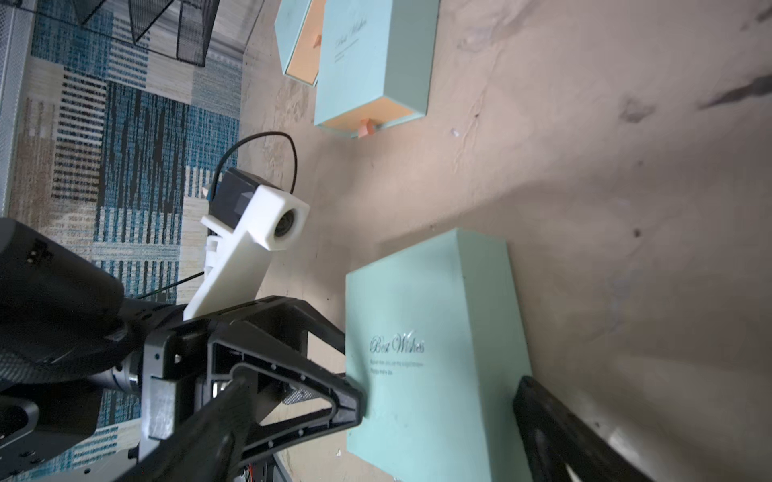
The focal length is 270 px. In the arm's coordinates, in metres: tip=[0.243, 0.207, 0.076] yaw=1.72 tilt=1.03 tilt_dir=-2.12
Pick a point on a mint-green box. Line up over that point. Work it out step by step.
Mint-green box: at (438, 364)
Where the gripper would land: (427, 378)
Offset right in the image ≈ 0.006 m
Offset up in the image ≈ 0.006 m
Image right, in the arm's axes = (cos(yaw), sin(yaw)) = (cos(1.72), sin(1.72)) = (-0.149, 0.989)
Image up, in the arm's axes = (-sin(yaw), cos(yaw)) = (-0.989, -0.149)
Move = offset right * image right + offset up * image up = 0.006 * (-0.149, 0.989) + 0.006 * (-0.989, -0.149) = (-0.007, 0.005) m
New position = tip + move = (0.243, 0.207) + (-0.007, 0.005) = (0.236, 0.212) m
Length of the move = sqrt((-0.007)^2 + 0.005^2) = 0.009 m
Lined up before the move (within 0.02 m)? 0.009 < 0.02, so yes
